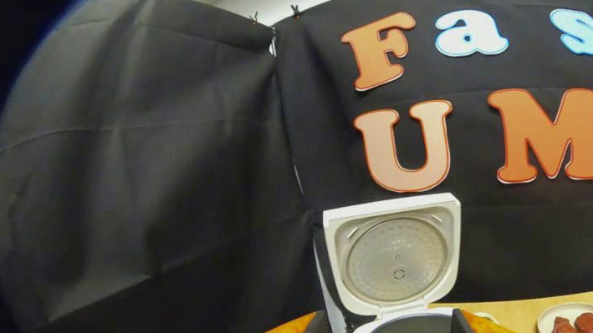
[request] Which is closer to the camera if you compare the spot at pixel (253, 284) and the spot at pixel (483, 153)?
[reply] The spot at pixel (483, 153).
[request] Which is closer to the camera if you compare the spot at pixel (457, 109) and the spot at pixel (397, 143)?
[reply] The spot at pixel (457, 109).
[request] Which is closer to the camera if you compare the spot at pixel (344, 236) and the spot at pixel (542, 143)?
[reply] The spot at pixel (344, 236).
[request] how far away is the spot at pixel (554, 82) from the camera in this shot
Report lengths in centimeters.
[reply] ~45.4 cm.
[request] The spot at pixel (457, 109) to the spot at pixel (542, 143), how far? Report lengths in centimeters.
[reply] ~27.6 cm.
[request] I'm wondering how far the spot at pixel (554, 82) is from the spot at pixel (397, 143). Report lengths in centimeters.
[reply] ~55.5 cm.
